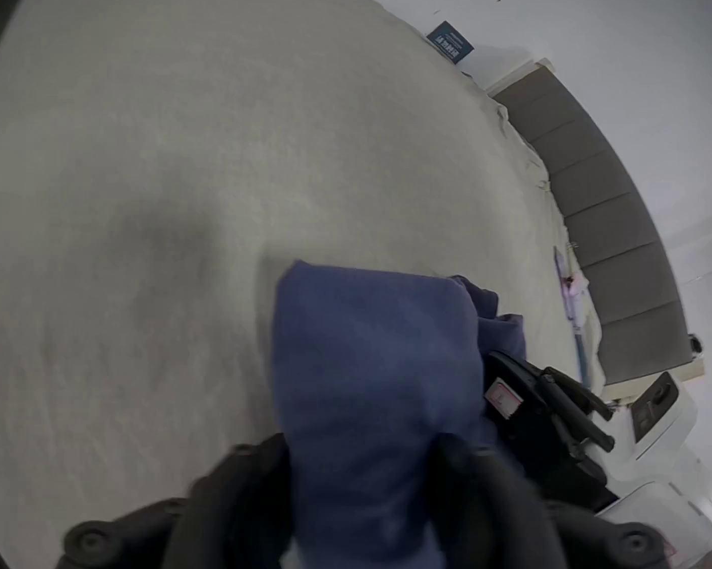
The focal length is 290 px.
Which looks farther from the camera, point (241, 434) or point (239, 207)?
point (239, 207)

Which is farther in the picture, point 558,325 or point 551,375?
point 558,325

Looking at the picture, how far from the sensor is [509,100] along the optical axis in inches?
33.67

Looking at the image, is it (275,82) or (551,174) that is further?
(551,174)

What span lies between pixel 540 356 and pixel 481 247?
0.19 meters

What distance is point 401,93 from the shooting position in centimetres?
29.2

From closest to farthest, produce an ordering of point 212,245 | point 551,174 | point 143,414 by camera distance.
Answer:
point 143,414, point 212,245, point 551,174

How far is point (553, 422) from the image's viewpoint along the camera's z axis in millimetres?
121

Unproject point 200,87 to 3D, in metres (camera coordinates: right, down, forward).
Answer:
(-0.090, -0.117, 0.126)

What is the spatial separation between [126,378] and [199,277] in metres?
0.05

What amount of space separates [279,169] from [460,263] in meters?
0.17

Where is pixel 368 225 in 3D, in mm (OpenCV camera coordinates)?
(8, -37, 176)

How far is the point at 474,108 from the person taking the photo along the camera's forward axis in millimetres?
553

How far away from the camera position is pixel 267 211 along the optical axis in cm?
13.2

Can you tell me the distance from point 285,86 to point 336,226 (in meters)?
0.12

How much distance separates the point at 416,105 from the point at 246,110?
0.803 feet

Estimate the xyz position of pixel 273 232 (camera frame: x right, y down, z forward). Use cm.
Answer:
(-3.9, -2.5, 13.1)

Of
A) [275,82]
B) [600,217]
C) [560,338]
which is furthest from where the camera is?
[600,217]

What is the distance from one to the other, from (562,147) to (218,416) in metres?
1.06

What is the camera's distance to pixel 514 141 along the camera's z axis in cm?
71.6

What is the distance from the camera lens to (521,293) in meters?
0.33

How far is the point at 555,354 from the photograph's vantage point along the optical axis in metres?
0.39

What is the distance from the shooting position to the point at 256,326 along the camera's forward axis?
112 mm
